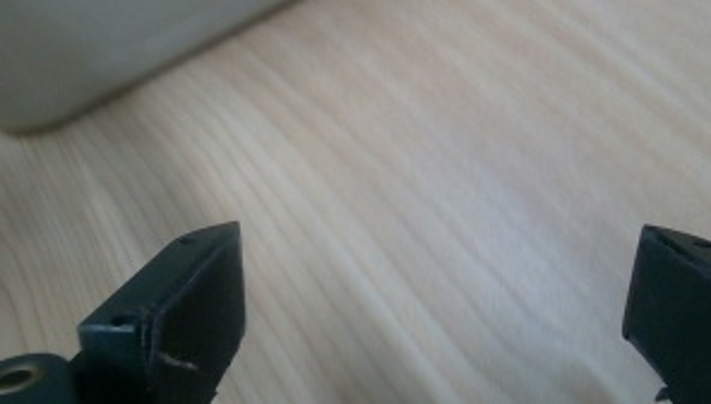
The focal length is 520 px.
The distance between the lens and the spot at pixel [181, 80] is 20 cm.
The camera is separated from the spot at pixel [373, 296] by 14 cm.
In terms of distance to the camera, between the spot at pixel [183, 263] and the spot at pixel [154, 22] the larger belongs to the spot at pixel [154, 22].
Between the spot at pixel [493, 159] and the spot at pixel [462, 337], the object deeper in the scene is the spot at pixel [493, 159].
The depth at the spot at pixel [635, 87] is 16 cm.
Measured point to point, the spot at pixel [493, 159] and the spot at pixel [635, 87] are 5 cm apart.
In the real scene, the spot at pixel [154, 22] and the spot at pixel [181, 80] are separated by 2 cm, point to point.
